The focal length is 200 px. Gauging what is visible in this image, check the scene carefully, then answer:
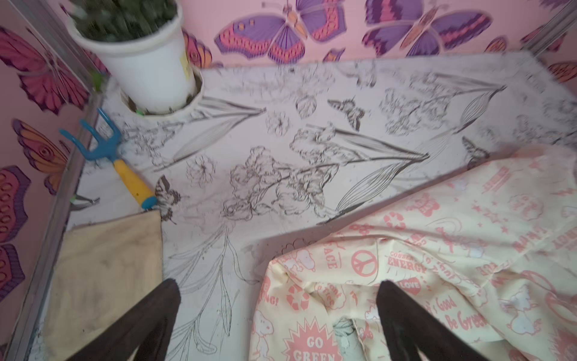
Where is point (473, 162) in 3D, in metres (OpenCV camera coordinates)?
(0.385, -0.026, 0.400)

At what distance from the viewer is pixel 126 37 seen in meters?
0.30

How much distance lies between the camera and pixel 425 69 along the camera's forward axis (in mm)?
515

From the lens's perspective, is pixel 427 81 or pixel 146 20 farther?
pixel 427 81

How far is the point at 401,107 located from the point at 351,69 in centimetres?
14.8

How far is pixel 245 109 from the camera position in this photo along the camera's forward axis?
43.0cm

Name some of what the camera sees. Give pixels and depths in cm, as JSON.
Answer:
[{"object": "beige cloth", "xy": [103, 265], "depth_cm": 28.5}, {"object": "potted plant", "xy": [140, 62], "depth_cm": 31.3}]

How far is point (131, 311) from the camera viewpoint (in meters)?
0.07

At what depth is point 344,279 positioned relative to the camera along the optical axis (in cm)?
25.2

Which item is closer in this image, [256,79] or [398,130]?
[398,130]

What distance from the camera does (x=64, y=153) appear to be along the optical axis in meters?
0.40

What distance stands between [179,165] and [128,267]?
16.3cm

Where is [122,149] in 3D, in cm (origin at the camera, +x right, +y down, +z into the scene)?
(-29.1, -4.8, 37.6)

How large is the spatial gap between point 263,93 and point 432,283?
1.427 feet

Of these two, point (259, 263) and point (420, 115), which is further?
point (420, 115)

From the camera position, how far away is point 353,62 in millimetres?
512

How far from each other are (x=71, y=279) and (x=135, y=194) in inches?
4.99

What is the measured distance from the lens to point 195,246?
309 mm
